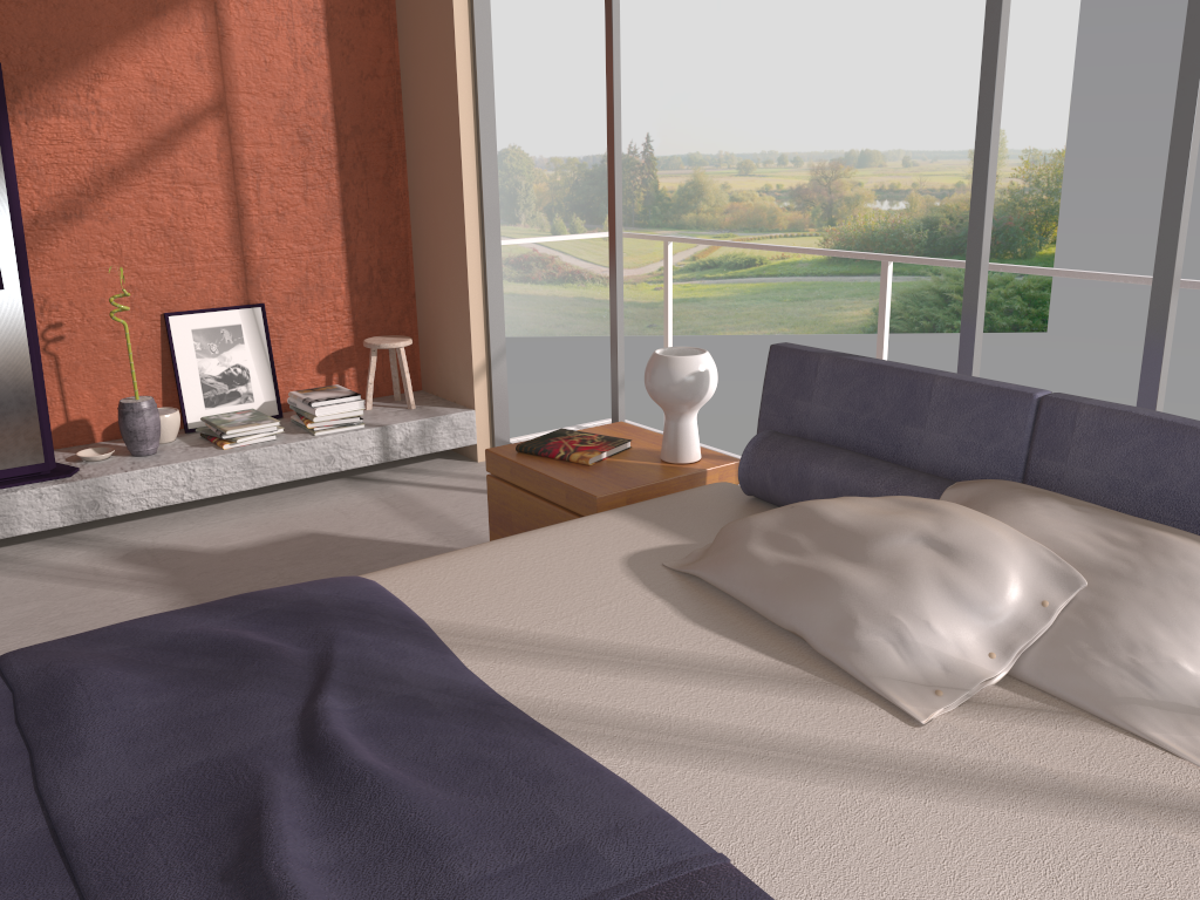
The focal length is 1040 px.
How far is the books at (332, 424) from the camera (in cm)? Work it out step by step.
Edge pixels: (292, 420), (364, 423)
Real size: about 34.0 cm
Size in pixels = sqrt((364 - 292)^2 + (423 - 420)^2) = 72 px
Depth = focal length * real size / size in pixels = 1040 * 34.0 / 72 = 491.1 cm
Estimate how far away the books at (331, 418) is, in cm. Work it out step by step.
Edge pixels: (291, 410), (364, 412)
Real size: about 34.3 cm
Size in pixels = sqrt((364 - 291)^2 + (412 - 410)^2) = 73 px
Depth = focal length * real size / size in pixels = 1040 * 34.3 / 73 = 488.7 cm
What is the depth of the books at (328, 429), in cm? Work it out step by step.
Edge pixels: (293, 423), (364, 427)
Real size: about 33.7 cm
Size in pixels = sqrt((364 - 293)^2 + (427 - 423)^2) = 71 px
Depth = focal length * real size / size in pixels = 1040 * 33.7 / 71 = 493.6 cm
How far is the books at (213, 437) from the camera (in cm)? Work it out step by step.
Edge pixels: (197, 433), (283, 433)
Real size: about 38.9 cm
Size in pixels = 283 - 197 = 86 px
Depth = focal length * real size / size in pixels = 1040 * 38.9 / 86 = 470.4 cm
